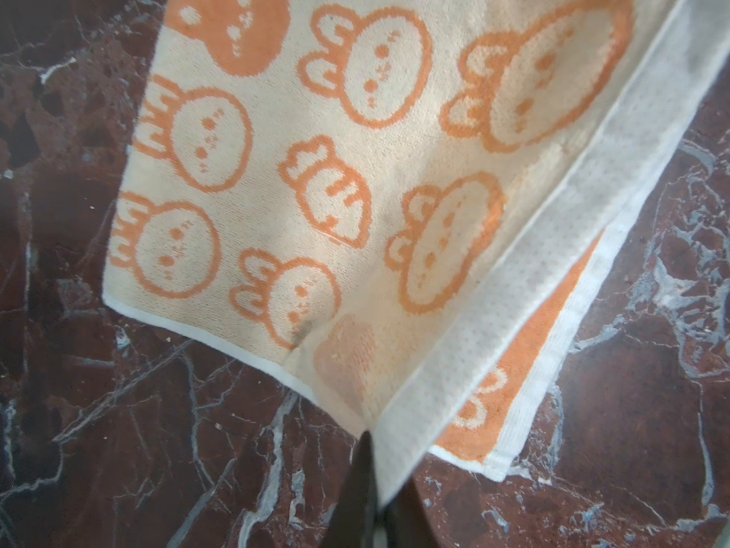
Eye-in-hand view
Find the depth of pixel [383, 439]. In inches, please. Looks like 3.3 in.
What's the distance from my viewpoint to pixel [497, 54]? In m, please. Its depth is about 0.126 m.
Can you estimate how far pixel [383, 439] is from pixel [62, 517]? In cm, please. 28.5 cm or so.
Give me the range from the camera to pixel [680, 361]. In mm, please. About 140 mm.
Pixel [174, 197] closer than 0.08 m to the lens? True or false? False
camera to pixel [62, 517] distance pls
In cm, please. The depth is 22.8 cm.
